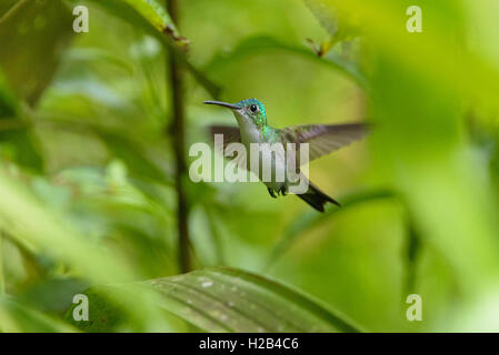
What distance separates the green leaf at (231, 303) from the camera? 0.449 metres
Measure the straight-line distance from the hovering hummingbird at (283, 137) to the green leaf at (231, 303). 0.150 metres
The hovering hummingbird at (283, 137) is further than pixel (162, 24) by how much? 0.086 metres
Estimate how far pixel (162, 24) lies from pixel (3, 102) in the physical scene. 0.200 metres
Tell me the distance between the camera and pixel (430, 121). 0.309 metres
How much distance separates the camera from pixel (445, 242)? 0.311 metres
